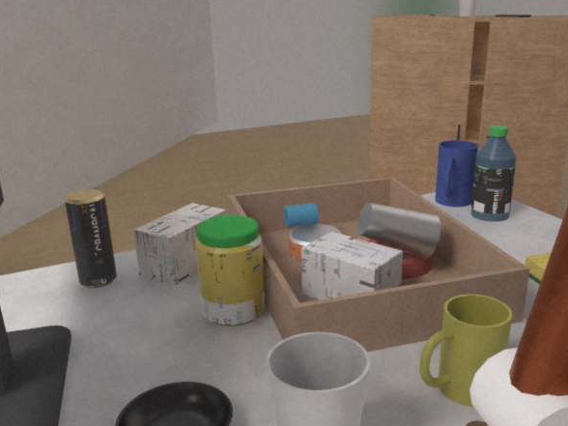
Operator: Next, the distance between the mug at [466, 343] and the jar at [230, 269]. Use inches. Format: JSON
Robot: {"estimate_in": 11.5}
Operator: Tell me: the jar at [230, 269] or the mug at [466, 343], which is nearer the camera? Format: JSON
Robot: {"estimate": "mug"}
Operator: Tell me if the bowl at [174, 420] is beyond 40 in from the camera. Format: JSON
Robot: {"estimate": false}
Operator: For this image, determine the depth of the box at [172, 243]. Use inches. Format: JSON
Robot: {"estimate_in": 33.6}
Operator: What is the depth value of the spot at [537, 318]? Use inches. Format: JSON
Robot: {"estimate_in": 15.5}
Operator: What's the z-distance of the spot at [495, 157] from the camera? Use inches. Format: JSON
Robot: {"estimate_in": 40.6}
